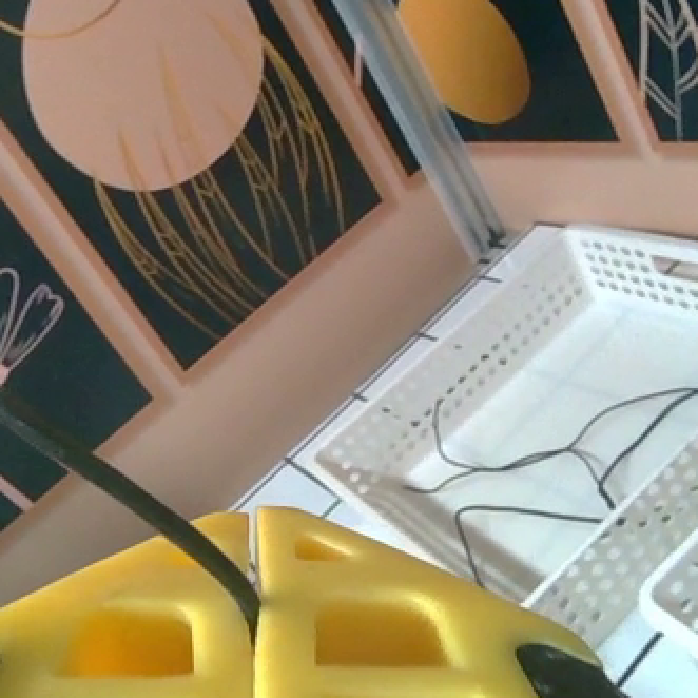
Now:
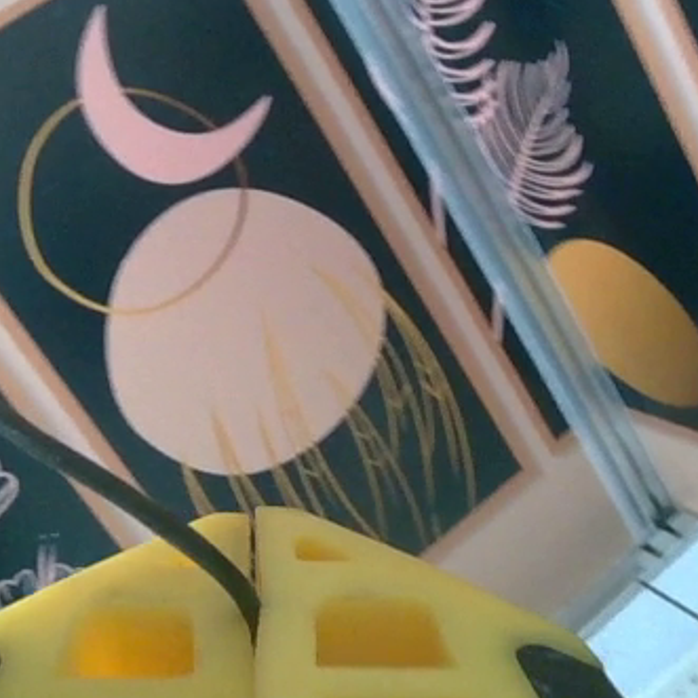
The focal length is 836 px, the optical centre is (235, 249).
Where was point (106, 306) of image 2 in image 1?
[21, 30]
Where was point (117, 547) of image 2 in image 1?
[39, 251]
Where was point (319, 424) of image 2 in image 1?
[211, 150]
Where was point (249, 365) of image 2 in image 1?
[149, 93]
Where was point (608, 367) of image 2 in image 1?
[447, 104]
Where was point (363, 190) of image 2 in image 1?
out of view
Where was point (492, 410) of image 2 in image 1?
[355, 147]
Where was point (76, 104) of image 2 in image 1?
out of view
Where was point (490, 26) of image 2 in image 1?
out of view
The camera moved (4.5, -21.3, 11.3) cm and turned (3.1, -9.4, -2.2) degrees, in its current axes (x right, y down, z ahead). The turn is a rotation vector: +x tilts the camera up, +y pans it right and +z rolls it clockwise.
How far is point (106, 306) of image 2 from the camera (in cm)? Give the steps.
In image 1: (21, 30)
Lens distortion: small
Corrected for the turn = (21, 30) rotated by (-3.1, 9.4, 2.2) degrees = (172, 78)
Shift in y = 78 - 306 = -228 px
Pixels from centre = 78 - 249 = -171 px
Depth = (focal length * move down - pixels from centre * move ahead) / shift = (836 * (-21.3) - (-171) * 11.3) / (-228) = (-17806.8 - (-1932.3)) / (-228) = -15874.5 / (-228) = 69.6 cm
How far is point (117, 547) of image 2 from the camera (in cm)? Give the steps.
In image 1: (39, 251)
Lens distortion: small
Corrected for the turn = (39, 251) rotated by (-3.1, 9.4, 2.2) degrees = (179, 291)
Shift in y = 291 - 547 = -256 px
Pixels from centre = 291 - 249 = 42 px
Depth = (focal length * move down - pixels from centre * move ahead) / shift = (836 * (-21.3) - 42 * 11.3) / (-256) = (-17806.8 - 474.6) / (-256) = -18281.4 / (-256) = 71.4 cm
